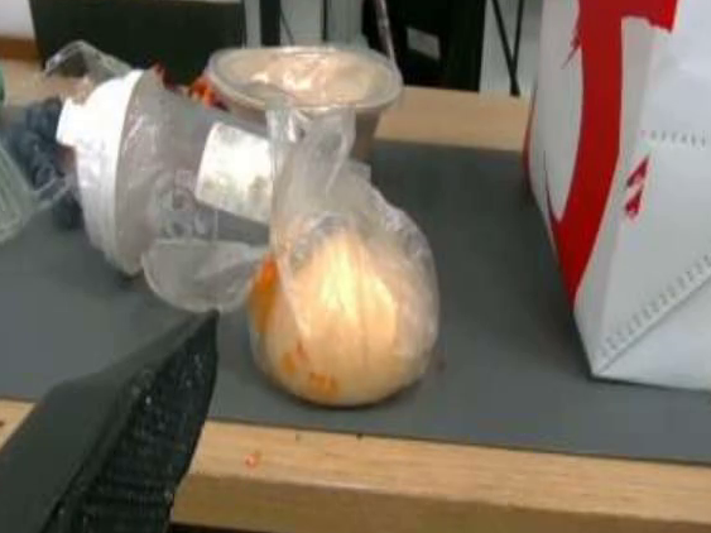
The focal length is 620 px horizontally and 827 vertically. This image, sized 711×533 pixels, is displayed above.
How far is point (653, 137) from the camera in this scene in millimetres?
261

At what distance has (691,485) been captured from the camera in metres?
0.24

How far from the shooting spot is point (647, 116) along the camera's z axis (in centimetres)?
25.8

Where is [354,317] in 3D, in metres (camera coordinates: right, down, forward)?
(0.000, 0.017, 0.274)

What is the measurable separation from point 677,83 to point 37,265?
1.247 ft

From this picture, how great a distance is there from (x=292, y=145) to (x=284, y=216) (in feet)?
0.09

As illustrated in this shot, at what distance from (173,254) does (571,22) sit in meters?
0.25

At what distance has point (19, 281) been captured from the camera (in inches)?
15.57

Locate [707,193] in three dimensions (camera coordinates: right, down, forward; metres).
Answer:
(0.161, -0.025, 0.264)

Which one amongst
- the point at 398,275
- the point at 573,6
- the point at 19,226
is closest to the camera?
the point at 398,275

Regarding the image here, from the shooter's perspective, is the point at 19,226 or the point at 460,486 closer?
the point at 460,486

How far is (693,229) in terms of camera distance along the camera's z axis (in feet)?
0.88

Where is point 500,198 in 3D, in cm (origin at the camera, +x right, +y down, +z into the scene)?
(12.4, -4.3, 50.9)

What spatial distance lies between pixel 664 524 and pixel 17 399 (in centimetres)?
29.1

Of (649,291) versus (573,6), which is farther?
(573,6)

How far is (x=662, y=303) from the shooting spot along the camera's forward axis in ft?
0.92

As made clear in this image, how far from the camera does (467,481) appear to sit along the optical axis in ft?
0.80

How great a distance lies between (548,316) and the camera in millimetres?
349

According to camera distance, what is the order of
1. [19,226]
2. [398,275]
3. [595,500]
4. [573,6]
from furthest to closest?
[19,226] > [573,6] > [398,275] > [595,500]

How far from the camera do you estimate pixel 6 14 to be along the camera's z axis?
2.886 feet

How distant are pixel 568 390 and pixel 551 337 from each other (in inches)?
1.68
